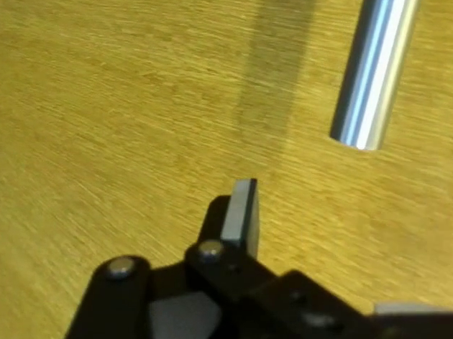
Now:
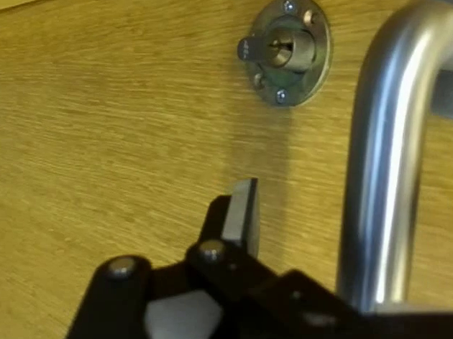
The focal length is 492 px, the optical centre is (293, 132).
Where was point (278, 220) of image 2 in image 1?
[307, 22]
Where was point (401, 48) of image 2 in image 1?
out of view
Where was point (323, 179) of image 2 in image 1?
out of view
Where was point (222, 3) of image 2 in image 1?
out of view
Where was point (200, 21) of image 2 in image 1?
out of view
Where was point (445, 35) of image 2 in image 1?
out of view
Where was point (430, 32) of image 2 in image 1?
out of view
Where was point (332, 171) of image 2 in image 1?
out of view
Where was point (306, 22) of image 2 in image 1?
out of view
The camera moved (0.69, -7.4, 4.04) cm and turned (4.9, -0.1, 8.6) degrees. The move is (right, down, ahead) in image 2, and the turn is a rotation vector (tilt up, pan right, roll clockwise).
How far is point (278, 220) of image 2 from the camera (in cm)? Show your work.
In image 1: (307, 22)
Lens distortion: small
With the camera's turn undone = (307, 22) rotated by (-4.9, 0.1, -8.6) degrees = (294, 64)
Disparity in y = 64 − 220 = -156 px
Pixels from centre = 64 − 132 = -68 px
Depth = (focal length × move down − pixels from centre × move ahead) ÷ disparity = (492 × (-7.4) − (-68) × 4.04) ÷ (-156) = (-3640.8 − (-274.72)) ÷ (-156) = -3366.08 ÷ (-156) = 21.6 cm
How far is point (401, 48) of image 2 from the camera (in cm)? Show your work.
In image 1: out of view, so can't triangulate
Depth by eye ≈ 11.7 cm
